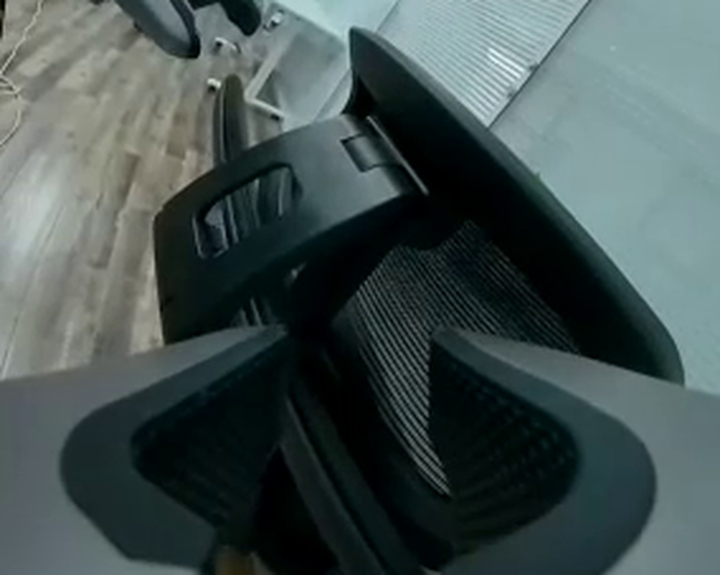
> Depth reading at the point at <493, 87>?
Somewhere near 1.18 m.
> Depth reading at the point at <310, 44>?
Somewhere near 2.57 m.
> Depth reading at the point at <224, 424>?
Somewhere near 0.09 m.
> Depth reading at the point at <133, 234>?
Somewhere near 1.32 m.
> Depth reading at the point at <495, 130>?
Somewhere near 1.17 m.
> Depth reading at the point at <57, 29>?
Somewhere near 1.61 m.
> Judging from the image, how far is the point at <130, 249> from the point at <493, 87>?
1.44 m
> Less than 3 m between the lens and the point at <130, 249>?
Yep
